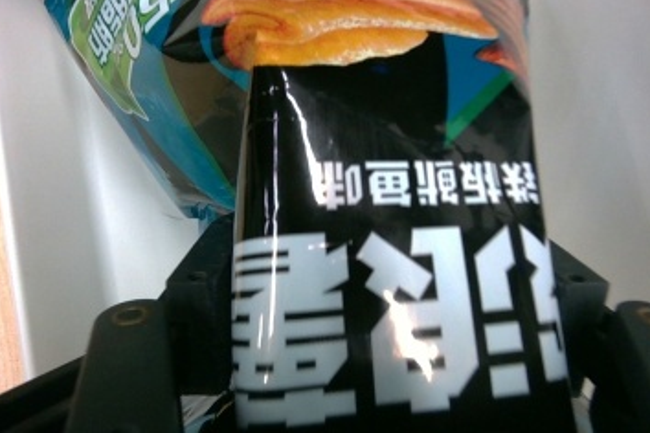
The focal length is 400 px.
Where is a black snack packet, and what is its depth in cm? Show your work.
Location: (397, 321)
Endpoints: (237, 233), (544, 233)
Size in pixels = 544 − 237 = 307 px
Actual size ≈ 4.7 cm
Distance = focal length × actual size ÷ size in pixels = 400 × 4.7 ÷ 307 = 6.1 cm
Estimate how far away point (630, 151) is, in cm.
13.2
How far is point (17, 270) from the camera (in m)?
0.122
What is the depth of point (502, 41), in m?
0.064
